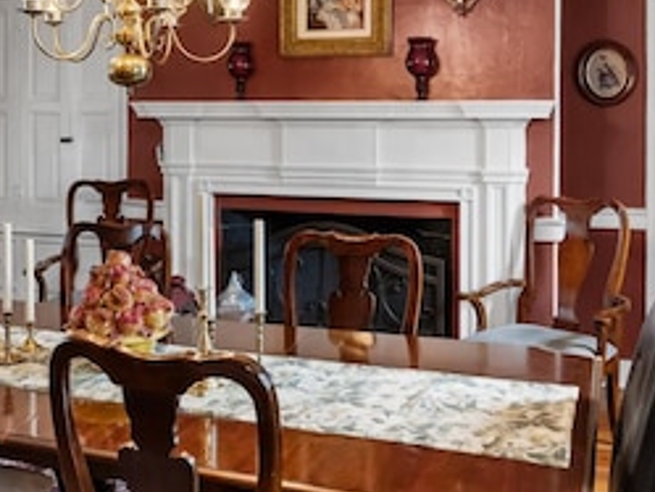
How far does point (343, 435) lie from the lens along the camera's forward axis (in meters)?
1.98

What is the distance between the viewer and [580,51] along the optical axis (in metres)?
4.60

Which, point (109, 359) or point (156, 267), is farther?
point (156, 267)

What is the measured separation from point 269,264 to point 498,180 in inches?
49.9

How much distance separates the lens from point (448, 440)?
6.47ft

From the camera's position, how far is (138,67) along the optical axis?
247 cm

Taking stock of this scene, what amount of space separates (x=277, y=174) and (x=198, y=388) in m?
2.38

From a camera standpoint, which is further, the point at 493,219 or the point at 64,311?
the point at 493,219

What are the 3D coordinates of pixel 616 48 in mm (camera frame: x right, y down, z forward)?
(1355, -933, 4531)

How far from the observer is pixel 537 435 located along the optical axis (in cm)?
201

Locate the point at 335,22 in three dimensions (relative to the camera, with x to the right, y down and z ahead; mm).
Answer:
(35, -1051, 4438)

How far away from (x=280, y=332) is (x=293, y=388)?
1.83 ft

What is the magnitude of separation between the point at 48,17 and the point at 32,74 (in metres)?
2.79

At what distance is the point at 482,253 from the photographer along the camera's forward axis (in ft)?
14.1

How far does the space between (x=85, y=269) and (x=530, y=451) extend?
3546 millimetres

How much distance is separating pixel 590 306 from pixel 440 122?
1.17 meters

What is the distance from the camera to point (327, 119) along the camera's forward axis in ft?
14.5

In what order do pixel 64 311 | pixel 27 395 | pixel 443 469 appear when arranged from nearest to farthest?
pixel 443 469
pixel 27 395
pixel 64 311

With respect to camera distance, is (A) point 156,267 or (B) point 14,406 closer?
(B) point 14,406

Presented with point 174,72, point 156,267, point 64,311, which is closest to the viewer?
point 64,311

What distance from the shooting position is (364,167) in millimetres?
4404

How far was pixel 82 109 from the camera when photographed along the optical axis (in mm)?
5051

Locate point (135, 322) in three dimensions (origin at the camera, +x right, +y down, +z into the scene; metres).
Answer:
(-0.44, 0.17, 2.21)
